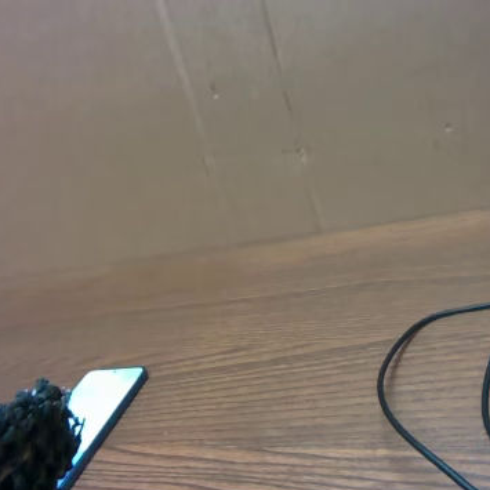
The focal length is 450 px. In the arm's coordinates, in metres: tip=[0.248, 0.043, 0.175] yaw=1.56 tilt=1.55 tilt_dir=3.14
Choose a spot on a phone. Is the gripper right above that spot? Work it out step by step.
Phone: at (105, 391)
Going straight down, the gripper lands: below the picture
Offset right in the picture ≈ -0.245 m
Offset up in the picture ≈ 0.257 m
Picture right, in the arm's axes = (cos(yaw), sin(yaw)) = (cos(1.56), sin(1.56)) = (0.011, 1.000)
Picture up, in the arm's axes = (-sin(yaw), cos(yaw)) = (-1.000, 0.011)
Move = offset right × picture right + offset up × picture up = -0.245 × (0.011, 1.000) + 0.257 × (-1.000, 0.011) = (-0.260, -0.242) m
Target = tip + move = (0.248, 0.043) + (-0.260, -0.242) = (-0.012, -0.199) m
Length of the move = √((-0.260)² + (-0.242)²) = 0.355 m
Lined up (within 0.02 m)? 0.355 ≥ 0.02, so no
